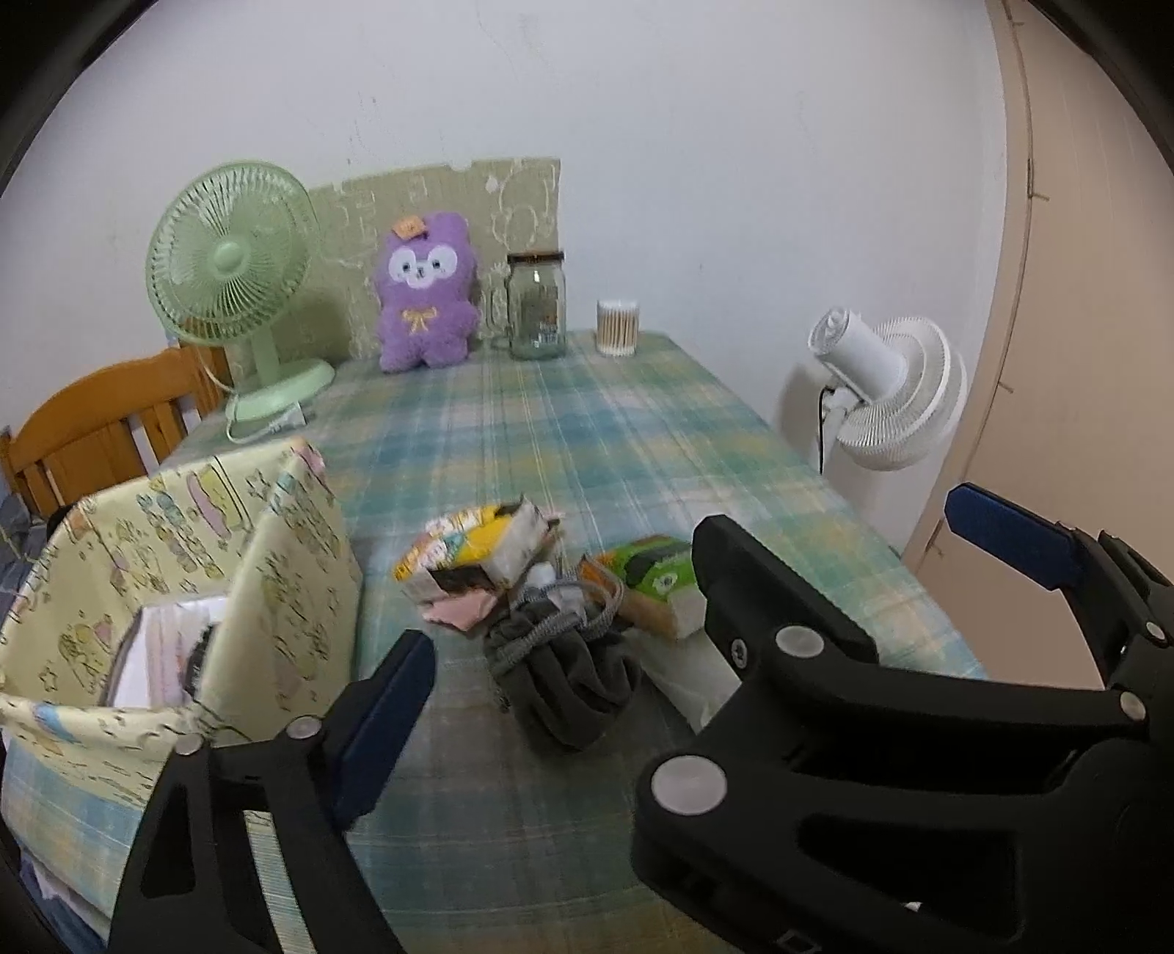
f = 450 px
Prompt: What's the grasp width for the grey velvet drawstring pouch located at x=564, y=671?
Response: 52 millimeters

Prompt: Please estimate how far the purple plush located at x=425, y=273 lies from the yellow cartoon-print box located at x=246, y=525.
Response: 430 millimeters

